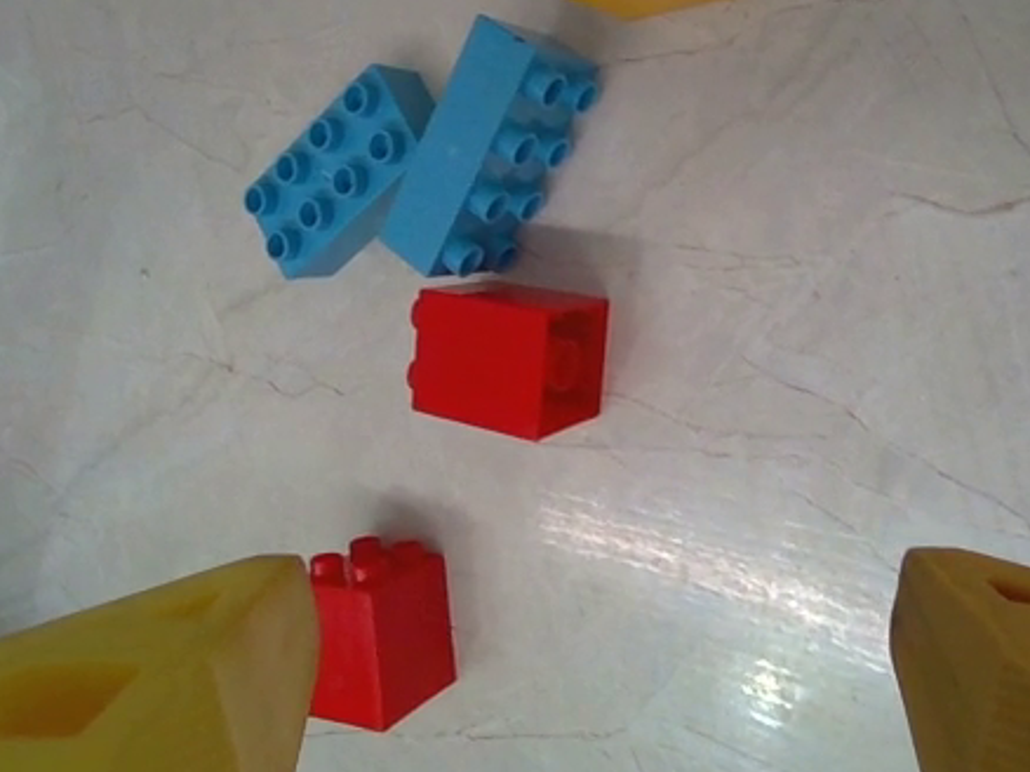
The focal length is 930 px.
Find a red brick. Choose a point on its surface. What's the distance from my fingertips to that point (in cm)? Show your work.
Where the fingertips would meet: pixel (601, 603), depth ≈ 9.3 cm
Red brick: pixel (379, 627), depth ≈ 24.8 cm
Ahead = object depth − fingertip depth = 24.8 − 9.3 = 15.5 cm
Right of the fingertips ≈ -5.7 cm
Down from the fingertips ≈ 6.5 cm
Straight-line distance = √(ahead² + right² + down²) = √(15.5² + (-5.7)² + 6.5²) = 17.7 cm
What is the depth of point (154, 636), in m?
0.073
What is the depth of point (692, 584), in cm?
23.4
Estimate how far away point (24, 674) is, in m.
0.070
